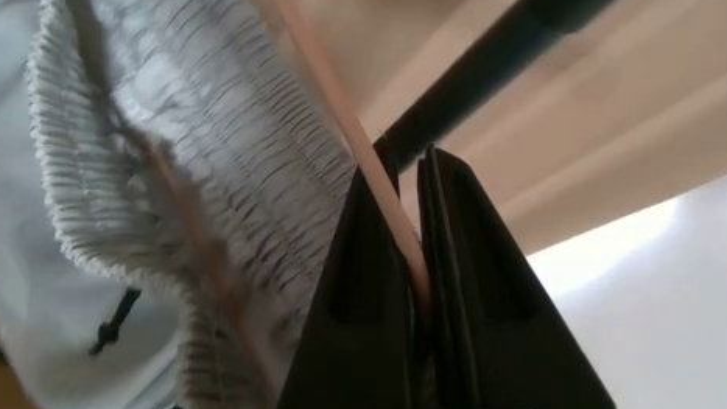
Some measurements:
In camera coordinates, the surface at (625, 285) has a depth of 98.1 centimeters.
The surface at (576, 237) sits 105.0 centimeters from the camera.
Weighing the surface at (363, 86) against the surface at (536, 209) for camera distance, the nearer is the surface at (363, 86).
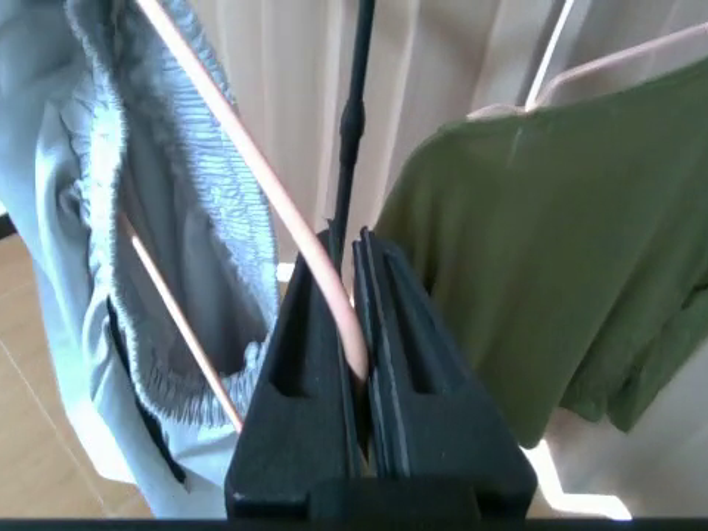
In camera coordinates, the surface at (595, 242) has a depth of 48.8 centimeters.
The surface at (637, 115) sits 41.0 centimeters from the camera.
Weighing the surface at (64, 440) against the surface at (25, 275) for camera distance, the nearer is the surface at (64, 440).
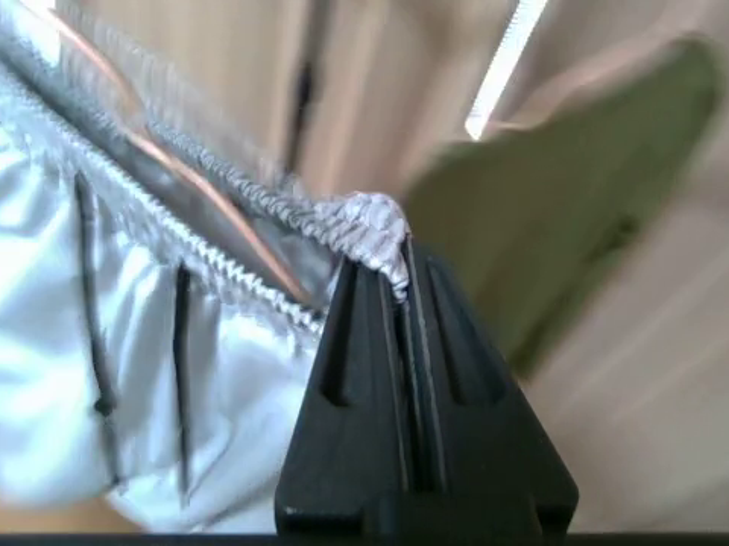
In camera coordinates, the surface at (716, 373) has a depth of 69.5 centimeters.
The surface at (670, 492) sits 86.5 centimeters from the camera.
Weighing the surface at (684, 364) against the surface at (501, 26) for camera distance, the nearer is the surface at (501, 26).
